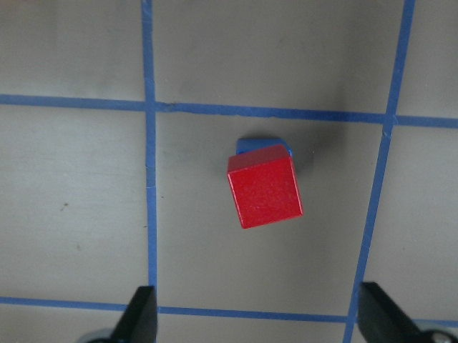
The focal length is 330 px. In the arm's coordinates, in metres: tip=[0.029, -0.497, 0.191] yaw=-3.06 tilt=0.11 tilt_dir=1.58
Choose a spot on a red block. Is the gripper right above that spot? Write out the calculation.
Red block: pixel (261, 175)
Spot straight below the gripper: (247, 218)
Gap right in the image ≈ 0.011 m
Gap up in the image ≈ 0.034 m
Image right, in the arm's axes = (cos(yaw), sin(yaw)) = (cos(-3.06), sin(-3.06)) = (-0.997, -0.082)
Image up, in the arm's axes = (-sin(yaw), cos(yaw)) = (0.082, -0.997)
Move = gap right * image right + gap up * image up = 0.011 * (-0.997, -0.082) + 0.034 * (0.082, -0.997) = (-0.008, -0.035) m
Target = tip + move = (0.029, -0.497) + (-0.008, -0.035) = (0.021, -0.532) m
Length of the move = sqrt((-0.008)^2 + (-0.035)^2) = 0.036 m
Lined up (within 0.02 m)? 0.036 >= 0.02, so no
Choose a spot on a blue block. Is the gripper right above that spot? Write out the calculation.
Blue block: pixel (247, 144)
Spot straight below the gripper: (247, 218)
Gap right in the image ≈ 0.003 m
Gap up in the image ≈ 0.048 m
Image right, in the arm's axes = (cos(yaw), sin(yaw)) = (cos(-3.06), sin(-3.06)) = (-0.997, -0.082)
Image up, in the arm's axes = (-sin(yaw), cos(yaw)) = (0.082, -0.997)
Move = gap right * image right + gap up * image up = 0.003 * (-0.997, -0.082) + 0.048 * (0.082, -0.997) = (0.001, -0.048) m
Target = tip + move = (0.029, -0.497) + (0.001, -0.048) = (0.030, -0.545) m
Length of the move = sqrt(0.001^2 + (-0.048)^2) = 0.048 m
Lined up (within 0.02 m)? 0.048 >= 0.02, so no
